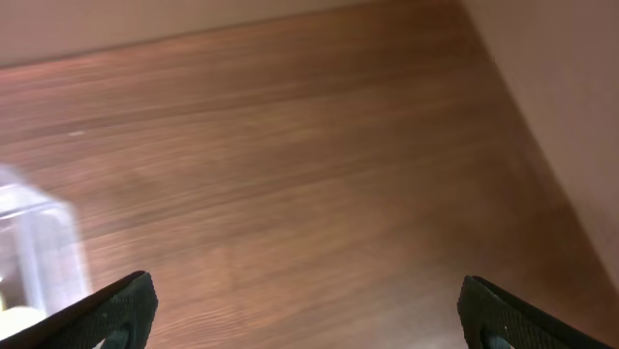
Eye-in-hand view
<question>Is point [162, 273] less than 6 inches out from the lens?</question>
<answer>no</answer>
<question>Who's closer to the camera, point [473, 183] or point [116, 161]? Reply in plain English.</question>
<answer>Closer: point [116, 161]</answer>
<question>How far is point [473, 183] from point [116, 161]? (in inches) A rough figure will do. Reply in plain English.</question>
<answer>18 inches or so.</answer>
<question>What's the depth of point [16, 70] in this frame? (in inches) A rough figure will do. Reply in plain English.</question>
<answer>Roughly 15 inches.</answer>
<question>Based on this photo, what's the distance between point [493, 119] and point [592, 327]? (in inches) A rough figure will do. Reply in plain English.</question>
<answer>12 inches</answer>
<question>At what distance from the camera does point [583, 288] appear? (in inches) A rough figure will do. Reply in plain English.</question>
<answer>Roughly 17 inches from the viewpoint.</answer>
<question>Point [592, 327] — depth? (in inches) A rough figure will do. Reply in plain English.</question>
<answer>Somewhere near 16 inches.</answer>
<question>Distance of point [16, 70] relative to point [162, 273]? (in inches) A rough figure will do. Reply in plain English.</question>
<answer>About 12 inches apart.</answer>
